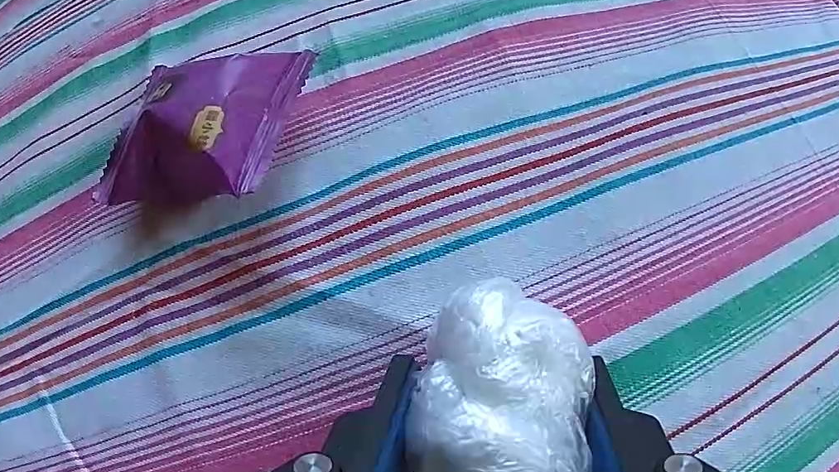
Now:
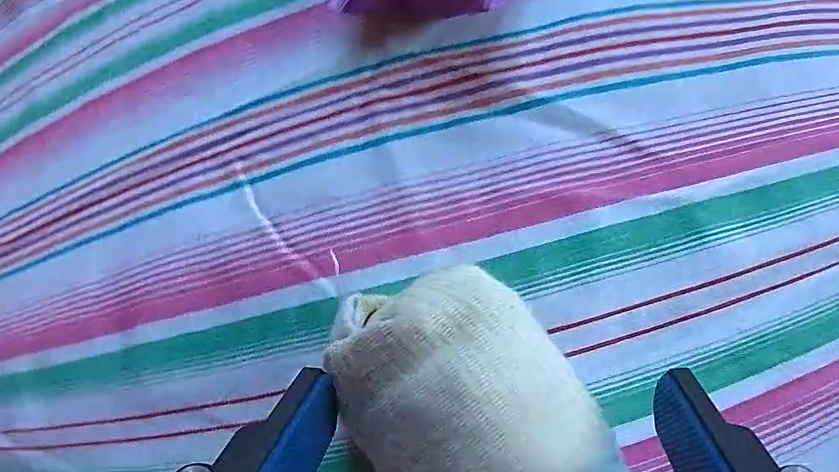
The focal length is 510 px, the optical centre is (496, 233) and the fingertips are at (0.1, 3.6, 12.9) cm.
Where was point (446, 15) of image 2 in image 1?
[210, 194]
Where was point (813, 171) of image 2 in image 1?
[686, 322]
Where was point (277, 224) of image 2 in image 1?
[79, 449]
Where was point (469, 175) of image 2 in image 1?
[248, 395]
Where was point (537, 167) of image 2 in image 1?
[321, 382]
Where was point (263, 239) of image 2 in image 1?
[70, 464]
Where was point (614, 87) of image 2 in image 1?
[409, 263]
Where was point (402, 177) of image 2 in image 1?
[181, 400]
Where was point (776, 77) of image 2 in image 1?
[629, 204]
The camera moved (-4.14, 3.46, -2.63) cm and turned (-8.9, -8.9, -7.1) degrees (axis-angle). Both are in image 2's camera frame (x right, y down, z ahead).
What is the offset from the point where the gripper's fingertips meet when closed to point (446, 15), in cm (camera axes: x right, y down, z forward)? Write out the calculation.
Match in image 1: (210, 194)
Lens distortion: too large to triangulate
Estimated depth: about 17.4 cm
Right of the camera: about -1.8 cm
Down from the camera: about -8.0 cm
From the fingertips = (right, down, depth) - fingertips = (-1.8, -8.0, 17.4) - (0.1, 3.6, 12.9) = (-1.9, -11.6, 4.5) cm
Is that point where the fingertips would close? no
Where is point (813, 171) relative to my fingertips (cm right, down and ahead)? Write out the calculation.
Match in image 1: (686, 322)
Lens distortion: too large to triangulate
Estimated depth: about 15.4 cm
Right of the camera: about 11.2 cm
Down from the camera: about -2.2 cm
From the fingertips = (right, down, depth) - fingertips = (11.2, -2.2, 15.4) - (0.1, 3.6, 12.9) = (11.1, -5.8, 2.5) cm
Is that point where the fingertips would close? no
